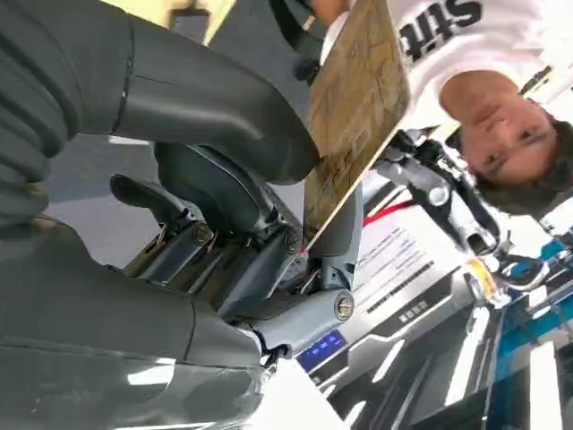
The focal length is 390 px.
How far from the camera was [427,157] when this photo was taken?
193.3 centimetres

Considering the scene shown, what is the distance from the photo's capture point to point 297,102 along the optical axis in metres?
2.569

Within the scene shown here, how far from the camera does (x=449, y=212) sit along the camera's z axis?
5.624 feet

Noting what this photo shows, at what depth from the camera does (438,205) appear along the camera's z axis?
1727mm

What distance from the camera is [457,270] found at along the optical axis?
6864 mm

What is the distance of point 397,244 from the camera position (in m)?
7.389

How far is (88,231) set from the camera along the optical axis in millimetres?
2208

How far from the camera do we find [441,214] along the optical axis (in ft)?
5.744
